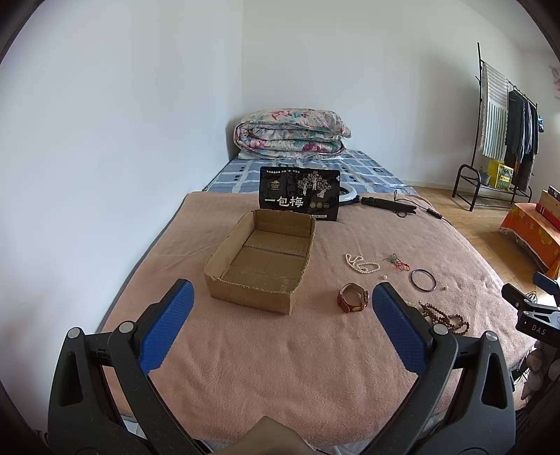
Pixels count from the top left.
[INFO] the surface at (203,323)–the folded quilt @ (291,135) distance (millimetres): 1209
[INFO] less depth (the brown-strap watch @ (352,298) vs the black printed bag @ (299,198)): brown-strap watch
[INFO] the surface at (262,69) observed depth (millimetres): 1440
